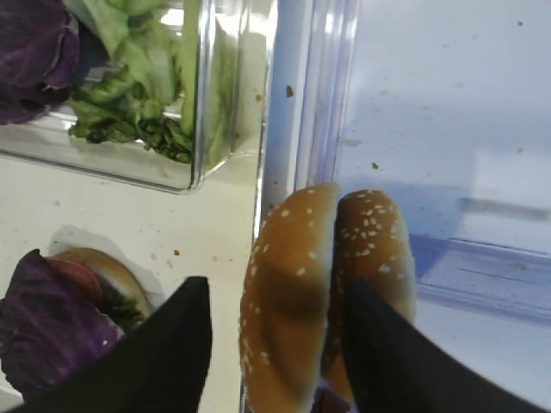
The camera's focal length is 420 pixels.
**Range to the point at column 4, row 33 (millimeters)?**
Around 227 mm.

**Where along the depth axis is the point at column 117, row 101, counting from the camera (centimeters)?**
Roughly 23.1 cm from the viewpoint.

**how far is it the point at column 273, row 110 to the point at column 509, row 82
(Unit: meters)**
Estimated: 0.111 m.

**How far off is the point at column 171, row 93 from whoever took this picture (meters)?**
0.226 m or so.

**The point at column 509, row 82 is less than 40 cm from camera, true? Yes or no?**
Yes

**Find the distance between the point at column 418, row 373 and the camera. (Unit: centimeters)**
That's 7.2 cm.

